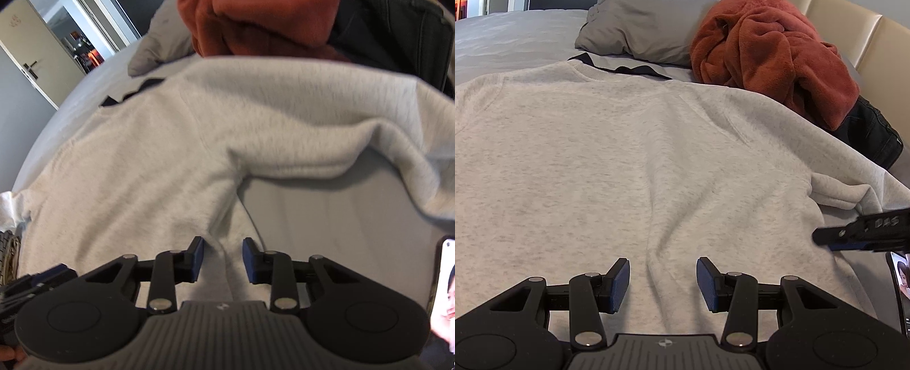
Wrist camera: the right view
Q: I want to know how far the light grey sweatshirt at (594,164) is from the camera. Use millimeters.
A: 247
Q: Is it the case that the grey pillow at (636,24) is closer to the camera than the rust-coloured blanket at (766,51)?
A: No
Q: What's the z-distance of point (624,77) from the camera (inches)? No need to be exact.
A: 16
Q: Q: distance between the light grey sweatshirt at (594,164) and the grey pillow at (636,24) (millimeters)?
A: 521
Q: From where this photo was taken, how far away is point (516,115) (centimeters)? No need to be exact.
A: 26
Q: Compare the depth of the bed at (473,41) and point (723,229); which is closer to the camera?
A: point (723,229)
